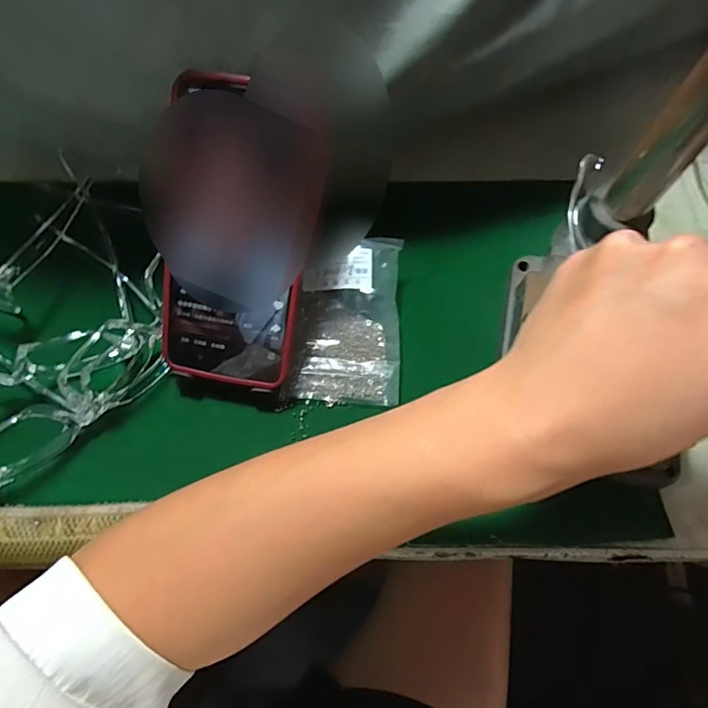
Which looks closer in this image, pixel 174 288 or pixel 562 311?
pixel 562 311

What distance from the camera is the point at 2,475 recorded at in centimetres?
29.0

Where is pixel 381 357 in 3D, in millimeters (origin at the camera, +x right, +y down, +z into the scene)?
(18, 2, 327)

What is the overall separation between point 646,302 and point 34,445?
333 mm

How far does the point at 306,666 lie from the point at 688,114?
0.605 m

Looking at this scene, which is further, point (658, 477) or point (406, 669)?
point (406, 669)

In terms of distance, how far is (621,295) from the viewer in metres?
0.168

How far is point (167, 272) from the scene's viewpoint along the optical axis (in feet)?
0.955

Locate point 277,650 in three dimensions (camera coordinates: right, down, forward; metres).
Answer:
(-0.085, 0.331, 0.534)

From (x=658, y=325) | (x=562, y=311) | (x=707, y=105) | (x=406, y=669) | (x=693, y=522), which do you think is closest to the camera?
(x=658, y=325)

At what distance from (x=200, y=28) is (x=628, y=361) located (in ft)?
0.863

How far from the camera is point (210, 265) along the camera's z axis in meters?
0.286

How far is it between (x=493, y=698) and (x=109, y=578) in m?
0.385

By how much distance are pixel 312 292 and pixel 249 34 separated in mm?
149

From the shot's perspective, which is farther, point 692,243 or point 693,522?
point 693,522

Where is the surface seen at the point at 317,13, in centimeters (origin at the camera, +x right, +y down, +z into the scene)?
(-2.0, -18.4, 26.3)

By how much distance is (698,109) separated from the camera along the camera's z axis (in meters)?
0.250

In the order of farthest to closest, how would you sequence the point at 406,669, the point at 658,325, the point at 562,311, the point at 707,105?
the point at 406,669 > the point at 707,105 > the point at 562,311 > the point at 658,325

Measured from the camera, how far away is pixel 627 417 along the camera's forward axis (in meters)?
0.162

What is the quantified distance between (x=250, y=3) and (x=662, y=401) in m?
0.270

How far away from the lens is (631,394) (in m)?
0.161

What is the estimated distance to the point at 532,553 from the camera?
0.947 feet

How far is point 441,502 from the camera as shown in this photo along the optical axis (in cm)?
18.1
